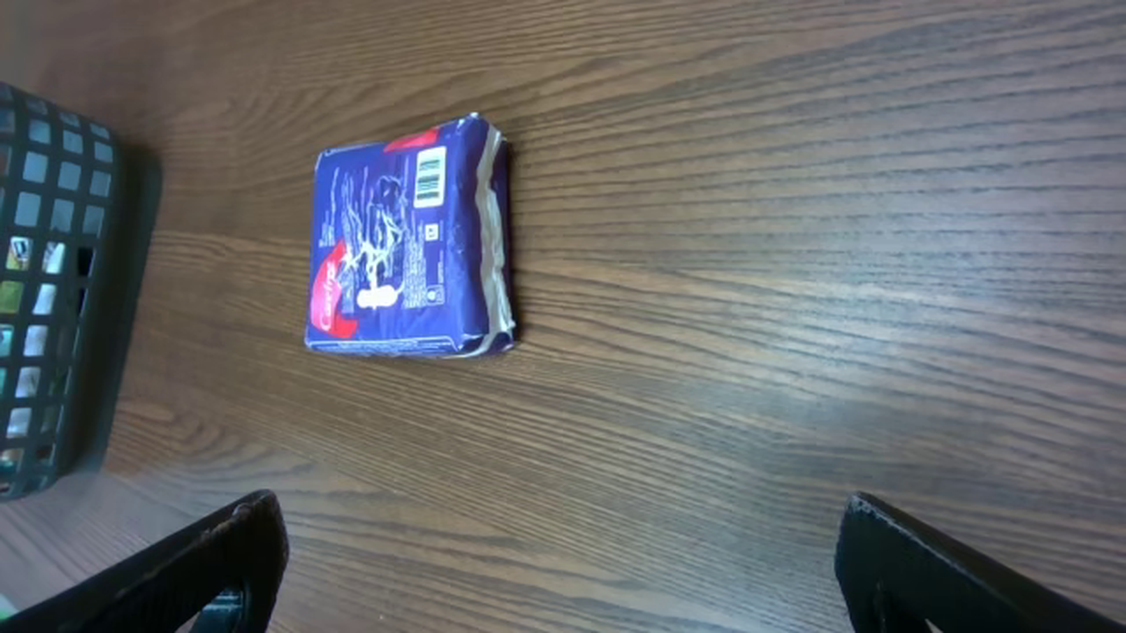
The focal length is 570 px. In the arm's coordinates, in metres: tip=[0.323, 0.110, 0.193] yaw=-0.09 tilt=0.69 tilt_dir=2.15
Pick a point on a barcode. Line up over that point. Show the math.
Barcode: pixel (431, 157)
Spot straight below the gripper: (750, 421)
Gap right in the image: about -0.153 m
Gap up in the image: about 0.139 m
Image right, in the arm's axes = (cos(yaw), sin(yaw)) = (cos(-0.09), sin(-0.09)) = (0.996, -0.090)
Image up, in the arm's axes = (-sin(yaw), cos(yaw)) = (0.090, 0.996)
Move = gap right * image right + gap up * image up = -0.153 * (0.996, -0.090) + 0.139 * (0.090, 0.996) = (-0.140, 0.152) m
New position = tip + move = (0.323, 0.110) + (-0.140, 0.152) = (0.183, 0.262) m
Distance to move = sqrt((-0.140)^2 + 0.152^2) = 0.207 m
Lined up before the move (within 0.02 m)? 0.207 >= 0.02, so no
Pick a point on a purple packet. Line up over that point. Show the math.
Purple packet: pixel (409, 254)
Spot straight below the gripper: (750, 421)
Gap right in the image: about -0.166 m
Gap up in the image: about 0.086 m
Image right, in the arm's axes = (cos(yaw), sin(yaw)) = (cos(-0.09), sin(-0.09)) = (0.996, -0.090)
Image up, in the arm's axes = (-sin(yaw), cos(yaw)) = (0.090, 0.996)
Move = gap right * image right + gap up * image up = -0.166 * (0.996, -0.090) + 0.086 * (0.090, 0.996) = (-0.158, 0.101) m
New position = tip + move = (0.323, 0.110) + (-0.158, 0.101) = (0.165, 0.211) m
Distance to move = sqrt((-0.158)^2 + 0.101^2) = 0.188 m
Lined up before the move (within 0.02 m)? 0.188 >= 0.02, so no
